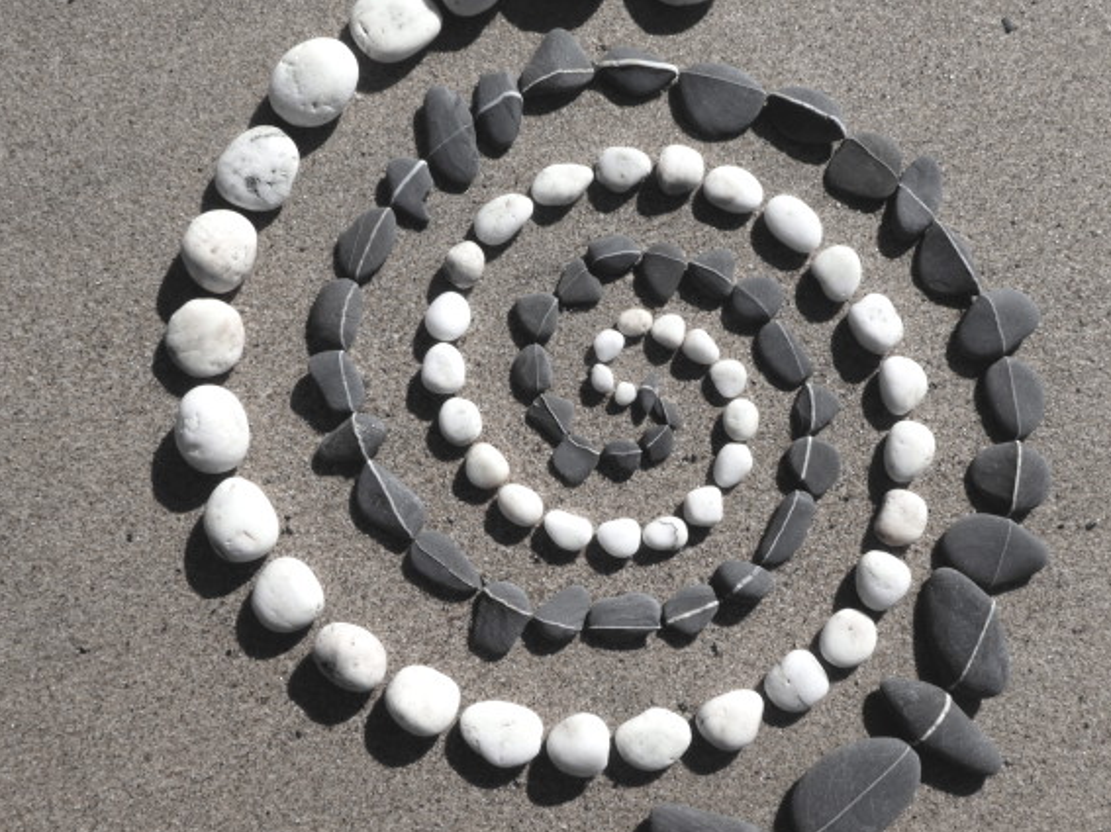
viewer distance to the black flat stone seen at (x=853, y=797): 28 inches
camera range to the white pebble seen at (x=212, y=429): 28 inches
